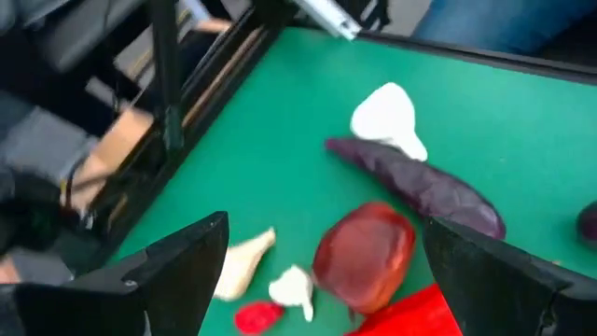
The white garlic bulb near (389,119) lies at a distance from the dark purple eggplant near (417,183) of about 5.9 centimeters.
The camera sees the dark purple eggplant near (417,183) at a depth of 22.5 centimeters.
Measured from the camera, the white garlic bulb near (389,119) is 24.9 centimeters away.
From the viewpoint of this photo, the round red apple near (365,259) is 19.5 centimeters away.
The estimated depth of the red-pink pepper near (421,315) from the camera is 19.3 centimeters.
